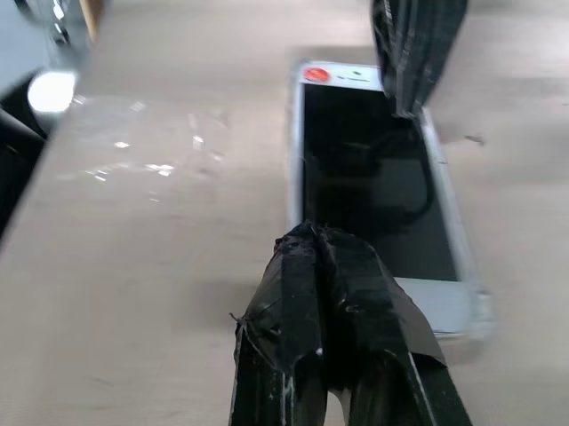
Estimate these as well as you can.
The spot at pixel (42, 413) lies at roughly 3.6 in from the camera.
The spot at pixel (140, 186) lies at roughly 5.1 in from the camera.
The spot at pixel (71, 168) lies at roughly 5.3 in from the camera.
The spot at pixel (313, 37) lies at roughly 6.9 in from the camera.
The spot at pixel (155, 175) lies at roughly 5.2 in from the camera.
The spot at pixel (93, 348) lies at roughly 4.0 in from the camera.
